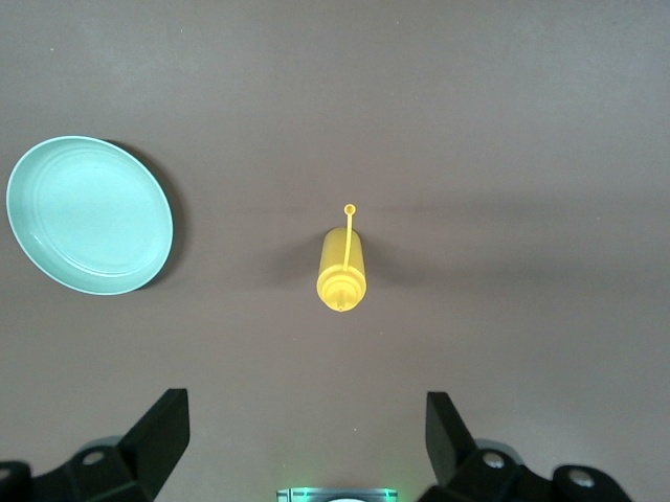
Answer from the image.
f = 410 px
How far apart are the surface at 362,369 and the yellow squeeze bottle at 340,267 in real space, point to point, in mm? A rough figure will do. 253 millimetres
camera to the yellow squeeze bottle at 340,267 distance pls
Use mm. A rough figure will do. 383 millimetres
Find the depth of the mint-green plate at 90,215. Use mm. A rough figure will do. 506 millimetres
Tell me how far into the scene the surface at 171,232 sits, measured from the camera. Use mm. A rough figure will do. 495 millimetres
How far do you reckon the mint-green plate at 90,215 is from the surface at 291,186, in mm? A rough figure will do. 257 millimetres
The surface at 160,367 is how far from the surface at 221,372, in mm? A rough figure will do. 88 millimetres
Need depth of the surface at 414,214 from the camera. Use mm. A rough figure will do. 505 millimetres
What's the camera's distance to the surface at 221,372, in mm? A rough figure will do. 584 millimetres
